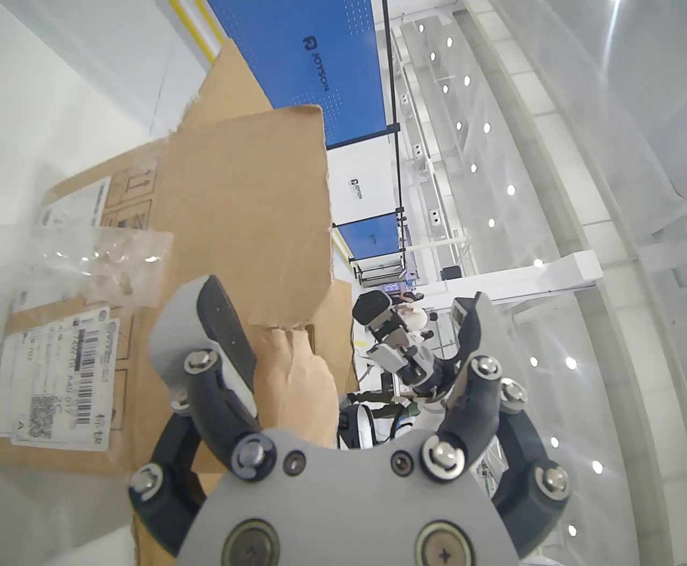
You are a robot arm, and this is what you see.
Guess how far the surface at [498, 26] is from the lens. 525 cm
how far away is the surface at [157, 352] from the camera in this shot 8 cm
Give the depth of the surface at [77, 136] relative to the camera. 26 cm
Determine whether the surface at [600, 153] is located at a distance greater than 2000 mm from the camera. yes
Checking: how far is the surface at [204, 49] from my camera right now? 144 cm
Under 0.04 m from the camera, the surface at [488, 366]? no
